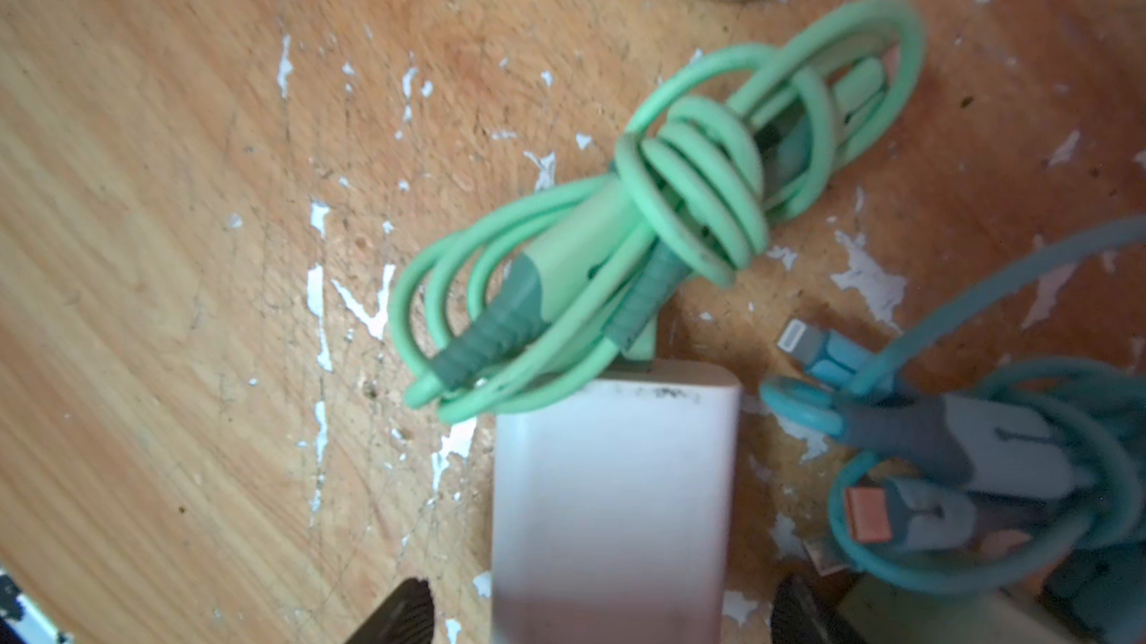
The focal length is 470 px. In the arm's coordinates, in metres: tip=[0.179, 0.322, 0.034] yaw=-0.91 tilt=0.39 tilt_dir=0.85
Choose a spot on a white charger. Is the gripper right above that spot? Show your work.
White charger: pixel (612, 491)
Spot straight below the gripper: (597, 599)
Error right in the image: about 0.003 m
Error up in the image: about 0.023 m
Image right, in the arm's axes = (cos(yaw), sin(yaw)) = (cos(-0.91), sin(-0.91)) = (0.614, -0.790)
Image up, in the arm's axes = (-sin(yaw), cos(yaw)) = (0.790, 0.614)
Move = error right * image right + error up * image up = 0.003 * (0.614, -0.790) + 0.023 * (0.790, 0.614) = (0.020, 0.012) m
Target = tip + move = (0.179, 0.322) + (0.020, 0.012) = (0.199, 0.334) m
Length of the move = sqrt(0.020^2 + 0.012^2) = 0.023 m
Lined up (within 0.02 m)? 0.023 >= 0.02, so no
